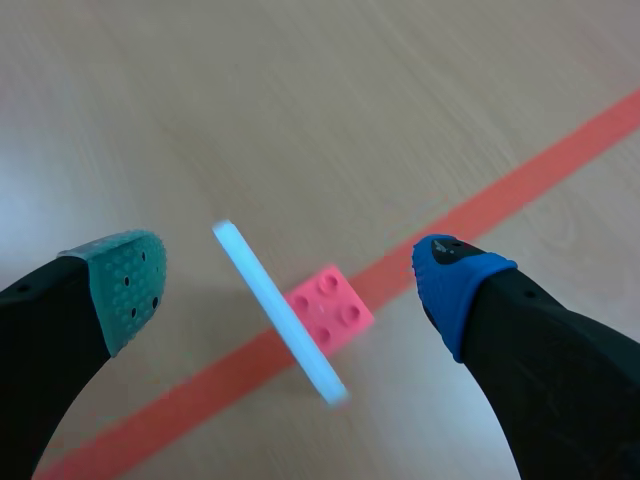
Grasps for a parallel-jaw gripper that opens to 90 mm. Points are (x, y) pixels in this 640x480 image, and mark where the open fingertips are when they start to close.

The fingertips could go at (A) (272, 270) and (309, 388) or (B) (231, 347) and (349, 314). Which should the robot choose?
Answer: B

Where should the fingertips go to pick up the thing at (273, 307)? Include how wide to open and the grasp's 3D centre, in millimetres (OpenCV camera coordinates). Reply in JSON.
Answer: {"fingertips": [[246, 327], [304, 288]], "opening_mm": 32, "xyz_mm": [-23, 32, 181]}

